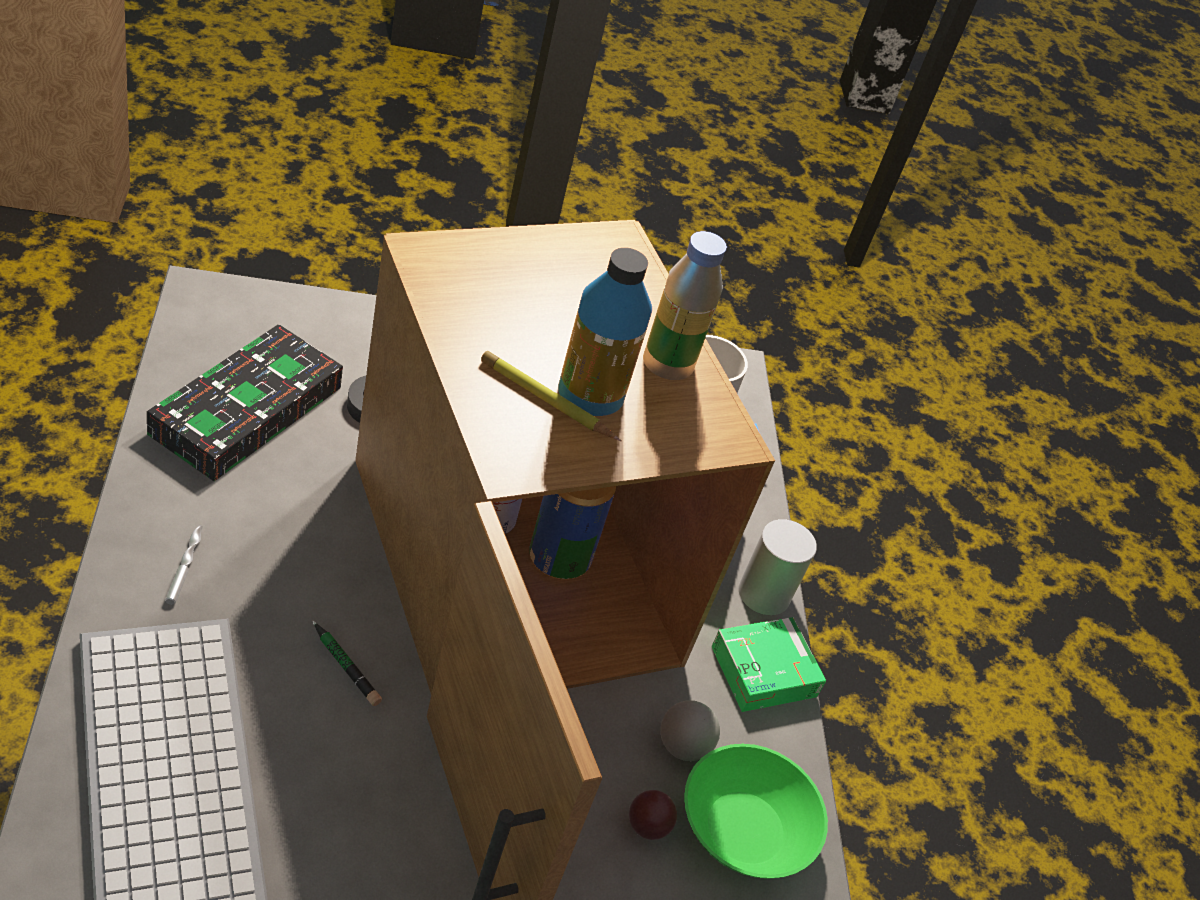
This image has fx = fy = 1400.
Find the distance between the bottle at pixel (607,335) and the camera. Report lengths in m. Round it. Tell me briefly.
The camera is 1.1 metres from the bottle at pixel (607,335).
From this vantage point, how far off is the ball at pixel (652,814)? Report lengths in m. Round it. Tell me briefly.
Estimated at 1.2 metres.
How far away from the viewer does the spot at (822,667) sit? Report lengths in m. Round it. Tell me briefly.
Its depth is about 2.5 metres.
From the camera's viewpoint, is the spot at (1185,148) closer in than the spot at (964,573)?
No
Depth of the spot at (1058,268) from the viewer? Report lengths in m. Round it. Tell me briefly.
I'd estimate 3.5 metres.
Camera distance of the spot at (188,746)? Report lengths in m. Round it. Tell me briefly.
Close to 1.2 metres.
